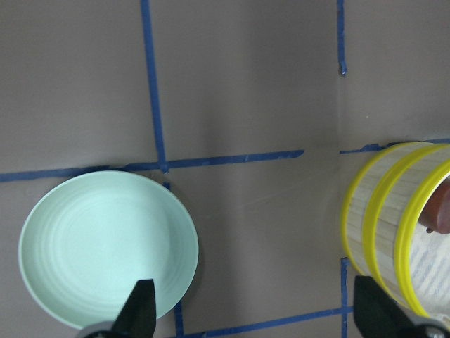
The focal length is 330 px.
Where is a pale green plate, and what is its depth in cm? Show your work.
Pixel: (108, 230)
Endpoints: (19, 259), (196, 235)
Size in the image = sqrt((196 - 19)^2 + (259 - 235)^2) = 179 px
Actual size: about 20.1 cm
Distance from the camera = focal length * actual size / size in the image = 330 * 20.1 / 179 = 37.1 cm
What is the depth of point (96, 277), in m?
0.408
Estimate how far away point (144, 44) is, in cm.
38.6
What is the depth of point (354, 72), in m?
0.439
